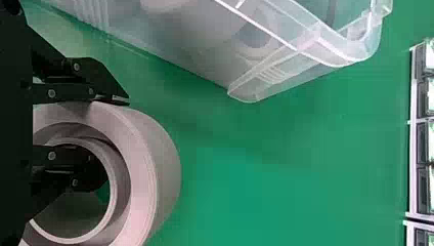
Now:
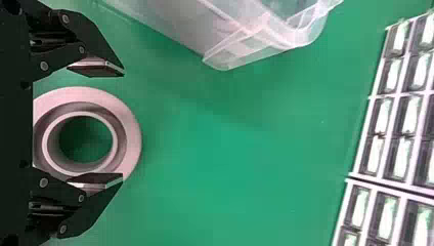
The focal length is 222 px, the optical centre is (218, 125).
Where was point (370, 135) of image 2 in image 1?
[419, 166]
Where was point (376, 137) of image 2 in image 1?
[430, 168]
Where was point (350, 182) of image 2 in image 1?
[410, 225]
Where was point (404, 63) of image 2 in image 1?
out of view
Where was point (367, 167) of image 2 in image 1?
[430, 205]
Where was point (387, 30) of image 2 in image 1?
[411, 50]
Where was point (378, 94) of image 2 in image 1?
[418, 118]
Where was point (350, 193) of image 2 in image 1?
[413, 238]
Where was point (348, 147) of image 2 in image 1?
[397, 181]
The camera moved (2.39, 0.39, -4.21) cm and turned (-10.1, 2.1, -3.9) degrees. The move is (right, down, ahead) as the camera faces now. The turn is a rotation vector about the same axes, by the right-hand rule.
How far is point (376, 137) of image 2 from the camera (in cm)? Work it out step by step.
In image 1: (430, 168)
Lens distortion: small
Corrected for the turn = (430, 168) rotated by (10.1, -2.1, 3.9) degrees = (409, 141)
Disparity in x = 409 − 376 = 33 px
Pixels from centre = 409 − 218 = 191 px
Depth = (focal length × move right − pixels from centre × move ahead) ÷ disparity = (222 × 2.39 − 191 × (-4.21)) ÷ 33 = (530.58 − (-804.11)) ÷ 33 = 1334.69 ÷ 33 = 40.4 cm
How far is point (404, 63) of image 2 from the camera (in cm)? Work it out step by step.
In image 1: out of view, so can't triangulate
Depth by eye ≈ 40.8 cm
